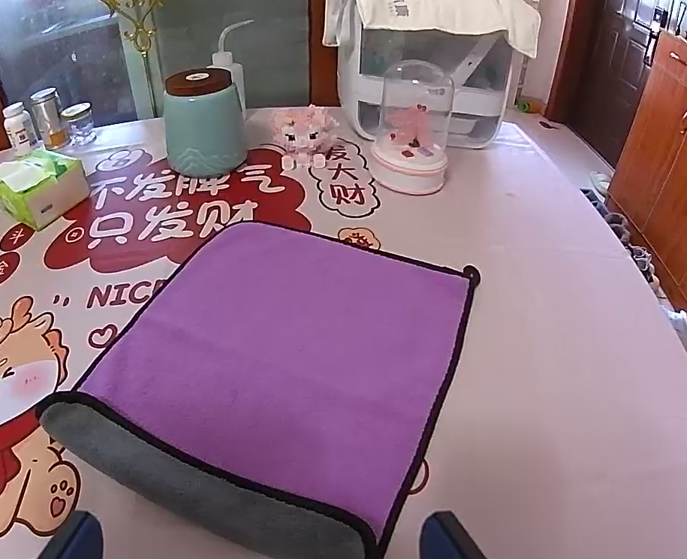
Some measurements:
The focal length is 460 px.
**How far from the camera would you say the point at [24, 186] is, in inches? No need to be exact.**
19

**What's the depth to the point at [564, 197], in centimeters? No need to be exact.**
67

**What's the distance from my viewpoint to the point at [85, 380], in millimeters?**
354

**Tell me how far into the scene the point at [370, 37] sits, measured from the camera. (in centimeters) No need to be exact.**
60

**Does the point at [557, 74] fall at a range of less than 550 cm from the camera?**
Yes

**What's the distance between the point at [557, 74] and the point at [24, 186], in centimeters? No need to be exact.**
340

